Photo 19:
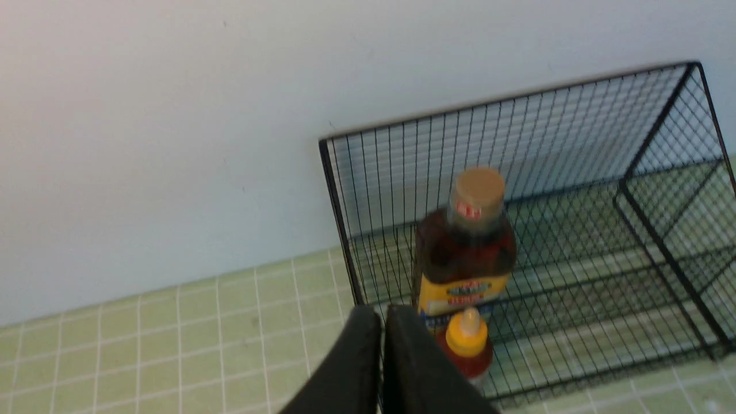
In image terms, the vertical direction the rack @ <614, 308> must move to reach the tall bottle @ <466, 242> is up.
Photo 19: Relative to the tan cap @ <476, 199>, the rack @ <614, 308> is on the right in the image.
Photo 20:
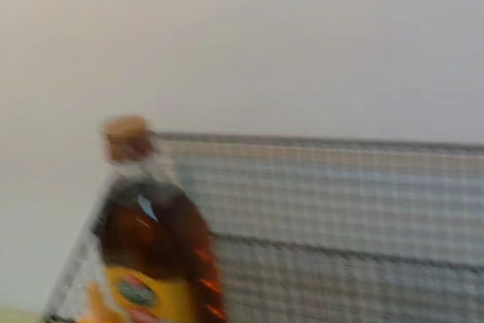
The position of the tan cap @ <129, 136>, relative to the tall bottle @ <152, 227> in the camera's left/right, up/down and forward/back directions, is 1 inch left, 2 inches up and 1 inch back.
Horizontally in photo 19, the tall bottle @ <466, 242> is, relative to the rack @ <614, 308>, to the left.
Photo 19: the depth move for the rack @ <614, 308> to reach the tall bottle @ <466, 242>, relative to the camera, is closer
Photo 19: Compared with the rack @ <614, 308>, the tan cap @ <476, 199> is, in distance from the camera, closer.
